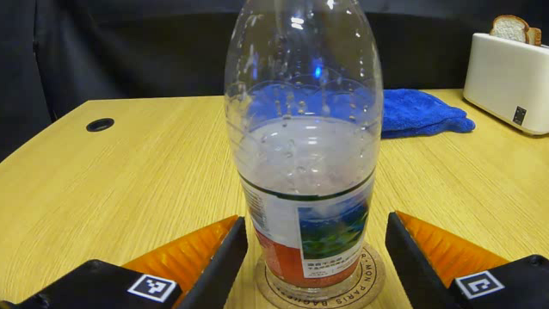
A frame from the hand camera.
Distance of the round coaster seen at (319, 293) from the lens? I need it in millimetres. 149 mm.
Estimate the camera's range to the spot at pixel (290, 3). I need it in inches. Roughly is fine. 3 in.
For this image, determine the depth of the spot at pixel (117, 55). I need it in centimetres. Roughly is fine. 51 cm.
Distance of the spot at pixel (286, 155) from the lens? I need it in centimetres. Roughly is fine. 9 cm.
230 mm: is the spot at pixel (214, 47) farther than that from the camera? Yep.
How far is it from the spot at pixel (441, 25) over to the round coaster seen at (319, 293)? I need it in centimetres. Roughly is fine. 59 cm.
